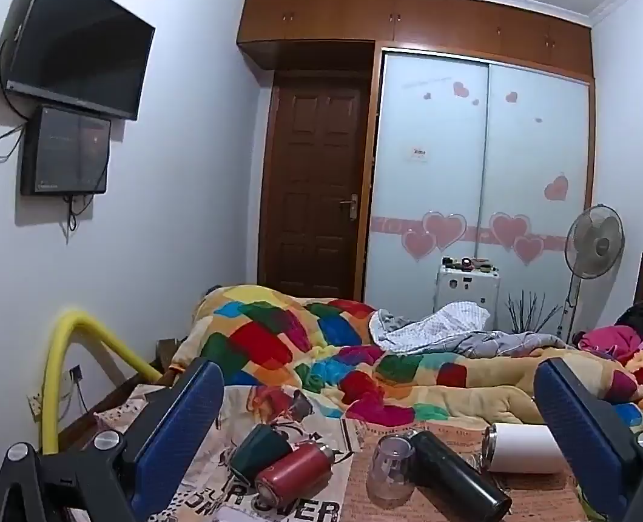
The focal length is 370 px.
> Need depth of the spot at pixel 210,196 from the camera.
2.449 meters
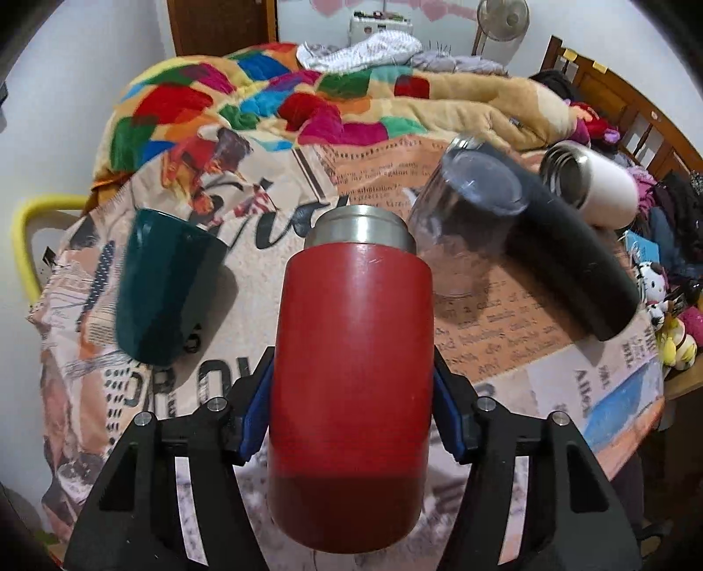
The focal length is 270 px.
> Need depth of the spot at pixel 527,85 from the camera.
0.407 meters
